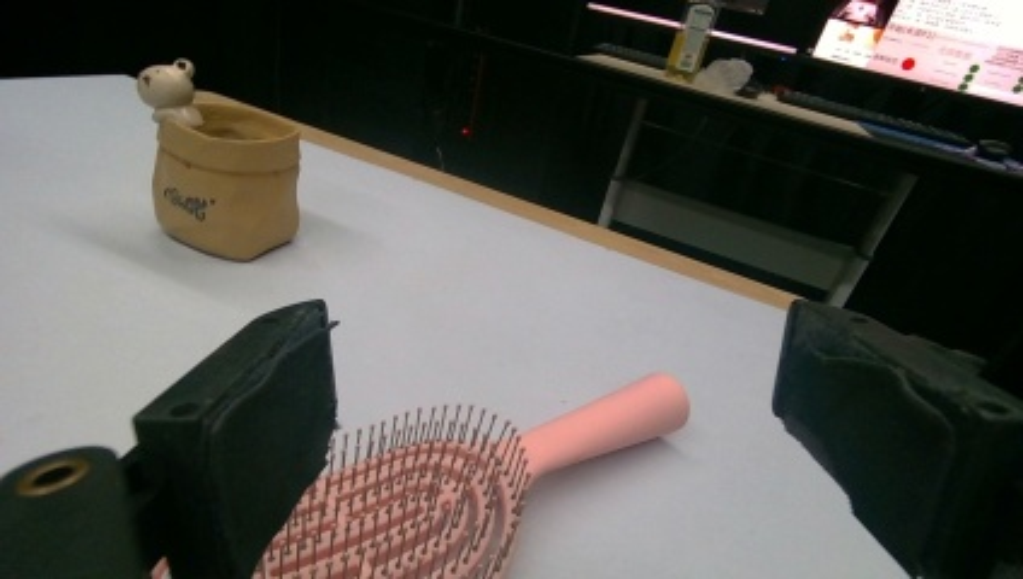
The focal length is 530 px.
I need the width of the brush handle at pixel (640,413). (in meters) 0.021 m
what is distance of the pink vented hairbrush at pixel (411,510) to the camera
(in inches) 7.1 in
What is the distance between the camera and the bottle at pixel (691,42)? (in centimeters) 118.1 cm
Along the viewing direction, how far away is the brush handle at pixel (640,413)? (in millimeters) 235 mm
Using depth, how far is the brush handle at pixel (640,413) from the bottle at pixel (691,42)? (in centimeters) 118.2 cm
